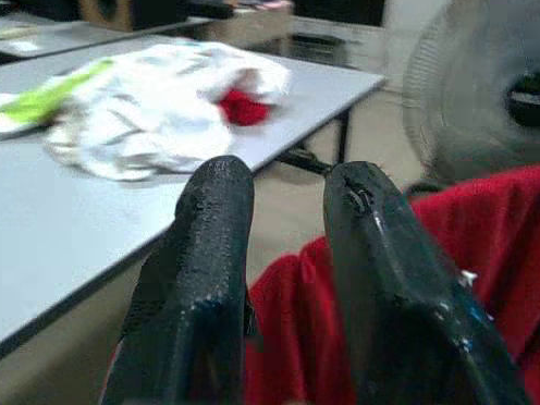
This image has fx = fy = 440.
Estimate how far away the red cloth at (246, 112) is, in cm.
69.6
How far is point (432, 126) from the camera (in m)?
0.920
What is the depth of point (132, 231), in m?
0.407
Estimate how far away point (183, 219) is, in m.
0.073
